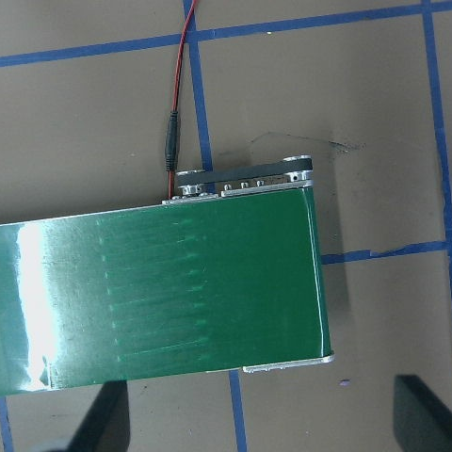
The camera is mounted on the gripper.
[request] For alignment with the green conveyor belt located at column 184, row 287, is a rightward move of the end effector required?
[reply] no
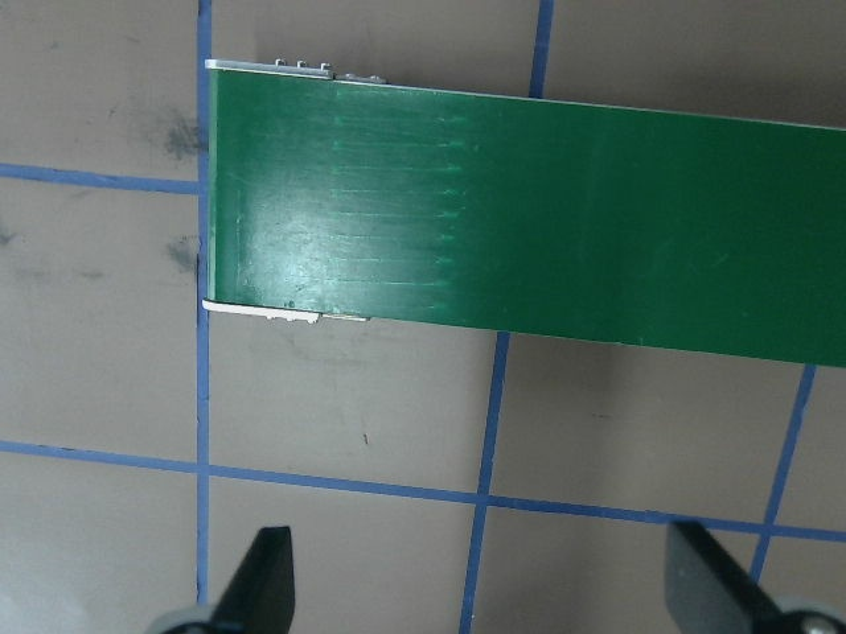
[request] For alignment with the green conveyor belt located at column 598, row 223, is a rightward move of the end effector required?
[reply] yes
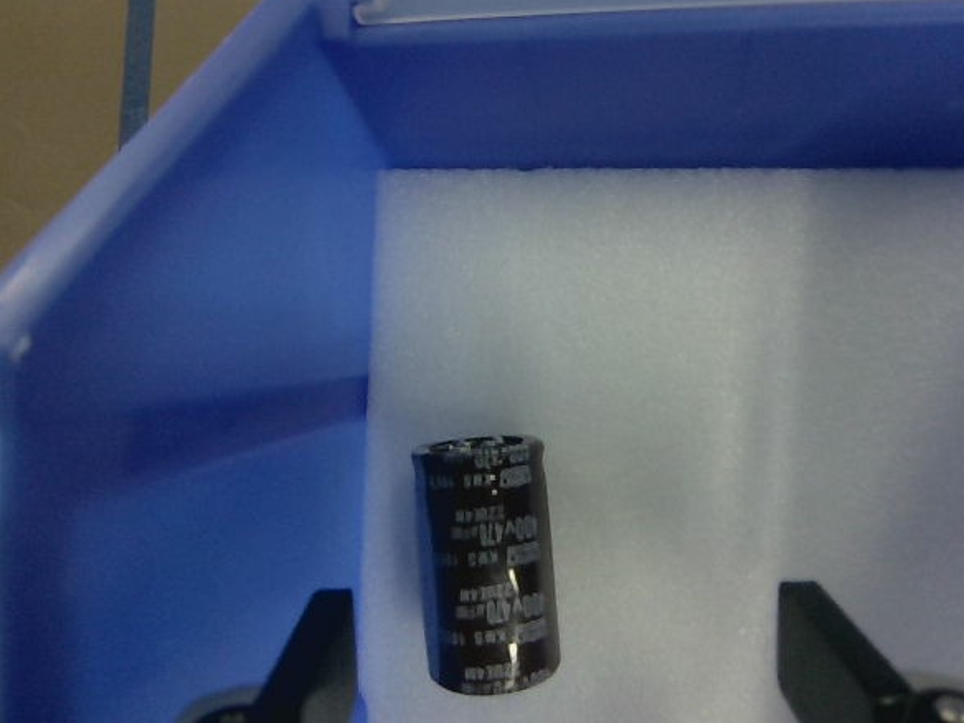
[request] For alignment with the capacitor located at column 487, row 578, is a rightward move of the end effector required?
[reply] no
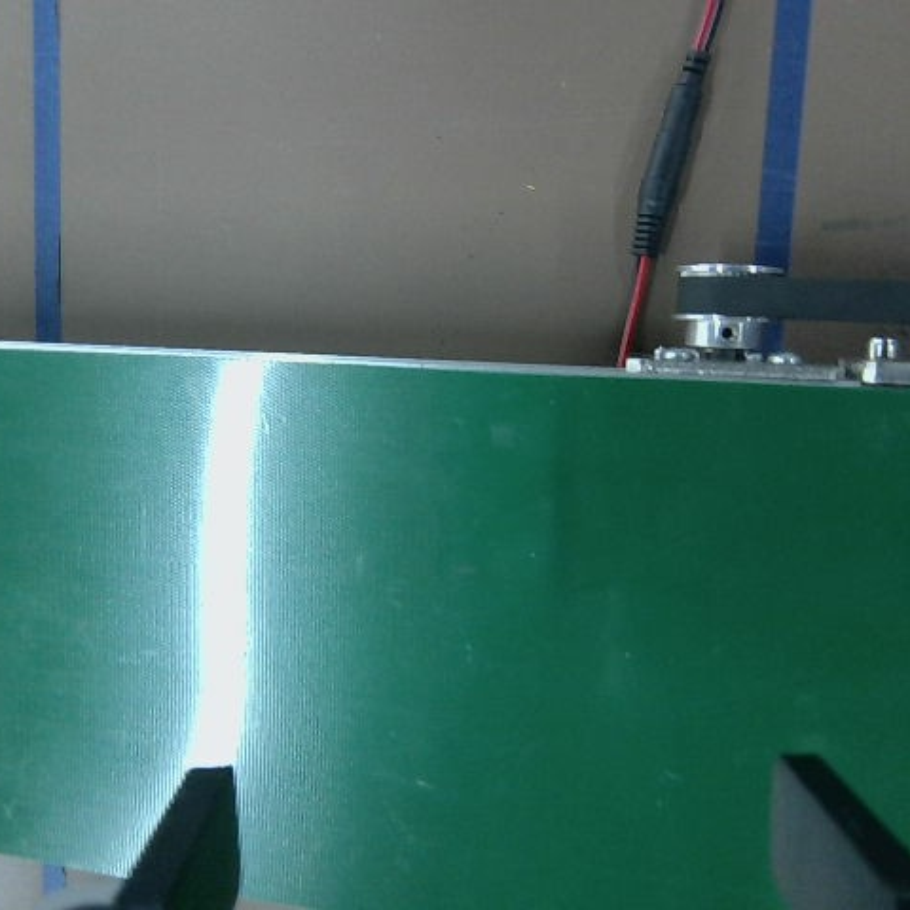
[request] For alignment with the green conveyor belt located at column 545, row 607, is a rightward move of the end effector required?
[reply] yes
